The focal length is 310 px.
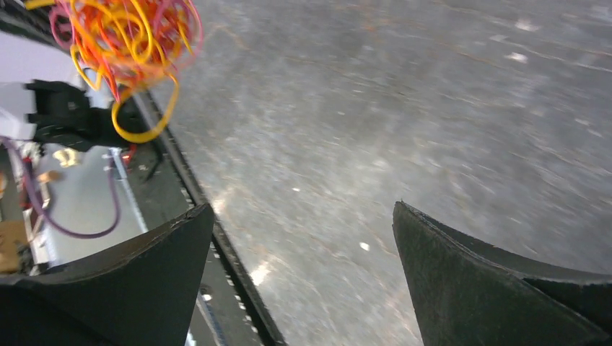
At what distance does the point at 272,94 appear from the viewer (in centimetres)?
37.7

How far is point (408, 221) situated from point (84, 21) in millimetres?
196

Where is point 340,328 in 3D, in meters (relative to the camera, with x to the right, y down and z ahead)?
(0.036, 0.158, 0.316)

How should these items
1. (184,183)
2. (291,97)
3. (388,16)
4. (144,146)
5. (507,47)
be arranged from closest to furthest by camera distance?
(507,47) → (388,16) → (291,97) → (184,183) → (144,146)

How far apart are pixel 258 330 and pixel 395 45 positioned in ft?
1.163

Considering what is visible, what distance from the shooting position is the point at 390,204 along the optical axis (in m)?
0.292

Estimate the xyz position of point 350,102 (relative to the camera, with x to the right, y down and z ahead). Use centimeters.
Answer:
(4.7, -7.2, 31.9)

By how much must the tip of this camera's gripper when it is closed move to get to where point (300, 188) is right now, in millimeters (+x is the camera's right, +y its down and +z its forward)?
(-3, -1, 200)

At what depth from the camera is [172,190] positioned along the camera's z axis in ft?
1.569

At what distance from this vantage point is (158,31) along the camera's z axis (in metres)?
0.175

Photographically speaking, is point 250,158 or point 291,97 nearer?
point 291,97

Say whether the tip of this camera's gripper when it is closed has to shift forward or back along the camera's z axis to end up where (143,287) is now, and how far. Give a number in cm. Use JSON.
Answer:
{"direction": "back", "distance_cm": 6.3}

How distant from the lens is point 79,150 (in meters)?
0.474

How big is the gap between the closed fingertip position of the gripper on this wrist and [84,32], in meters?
0.153

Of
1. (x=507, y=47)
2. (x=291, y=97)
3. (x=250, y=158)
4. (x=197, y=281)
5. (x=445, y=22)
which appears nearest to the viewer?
(x=197, y=281)

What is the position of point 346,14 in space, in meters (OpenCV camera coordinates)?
(0.044, -0.167, 0.326)

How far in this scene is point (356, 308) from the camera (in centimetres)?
30.7

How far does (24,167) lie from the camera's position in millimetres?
834

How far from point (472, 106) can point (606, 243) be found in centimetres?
13.1

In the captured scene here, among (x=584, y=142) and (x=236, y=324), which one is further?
(x=236, y=324)

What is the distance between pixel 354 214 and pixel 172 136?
331 millimetres

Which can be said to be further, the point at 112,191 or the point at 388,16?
the point at 112,191

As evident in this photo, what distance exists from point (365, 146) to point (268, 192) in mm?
133

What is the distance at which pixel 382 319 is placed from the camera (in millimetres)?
292

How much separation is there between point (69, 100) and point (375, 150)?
0.431 metres

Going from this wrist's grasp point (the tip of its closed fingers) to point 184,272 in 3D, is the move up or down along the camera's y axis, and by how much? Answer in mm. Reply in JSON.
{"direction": "down", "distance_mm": 19}

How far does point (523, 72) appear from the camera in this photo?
0.238 meters
